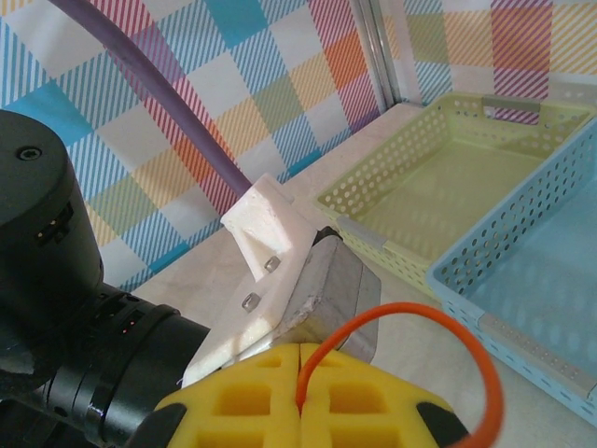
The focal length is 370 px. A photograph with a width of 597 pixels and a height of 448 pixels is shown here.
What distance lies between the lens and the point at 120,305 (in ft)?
0.52

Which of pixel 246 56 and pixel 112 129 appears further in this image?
pixel 246 56

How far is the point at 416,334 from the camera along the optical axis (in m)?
0.39

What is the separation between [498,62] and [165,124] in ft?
1.81

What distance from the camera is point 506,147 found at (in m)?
0.53

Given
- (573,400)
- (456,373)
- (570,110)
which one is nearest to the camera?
(573,400)

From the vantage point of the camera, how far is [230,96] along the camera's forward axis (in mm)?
668

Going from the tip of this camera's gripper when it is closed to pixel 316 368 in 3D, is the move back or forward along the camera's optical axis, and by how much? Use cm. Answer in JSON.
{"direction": "back", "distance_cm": 1.7}

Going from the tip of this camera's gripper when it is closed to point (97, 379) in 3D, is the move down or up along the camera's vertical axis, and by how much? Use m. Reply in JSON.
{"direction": "down", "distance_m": 0.023}

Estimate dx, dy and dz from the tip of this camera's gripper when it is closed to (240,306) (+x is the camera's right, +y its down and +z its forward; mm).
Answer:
(-18, -10, 22)

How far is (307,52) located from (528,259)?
1.757 ft

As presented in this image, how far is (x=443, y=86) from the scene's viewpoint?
69.3 centimetres

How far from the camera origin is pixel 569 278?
1.201ft

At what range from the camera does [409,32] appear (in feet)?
2.25

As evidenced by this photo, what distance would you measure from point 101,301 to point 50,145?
68mm

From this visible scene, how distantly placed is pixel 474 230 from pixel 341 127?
51.9 cm

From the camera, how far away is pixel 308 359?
74 millimetres

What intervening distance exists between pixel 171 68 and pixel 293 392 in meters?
0.64

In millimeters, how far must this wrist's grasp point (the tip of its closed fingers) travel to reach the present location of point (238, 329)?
20

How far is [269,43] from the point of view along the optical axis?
2.173ft

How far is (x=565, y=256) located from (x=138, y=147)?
0.63 m

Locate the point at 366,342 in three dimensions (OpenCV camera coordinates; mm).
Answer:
(19, 31, 98)

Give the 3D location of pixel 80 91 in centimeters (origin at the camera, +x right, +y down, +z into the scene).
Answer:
(-32.5, -20.5, 55.3)

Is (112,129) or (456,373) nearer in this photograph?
(456,373)

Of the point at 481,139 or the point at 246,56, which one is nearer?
the point at 481,139

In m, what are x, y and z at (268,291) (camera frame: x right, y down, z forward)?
(-0.007, 0.019, 0.105)

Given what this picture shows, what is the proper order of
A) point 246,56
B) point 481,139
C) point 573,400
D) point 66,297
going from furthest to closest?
point 246,56 → point 481,139 → point 573,400 → point 66,297
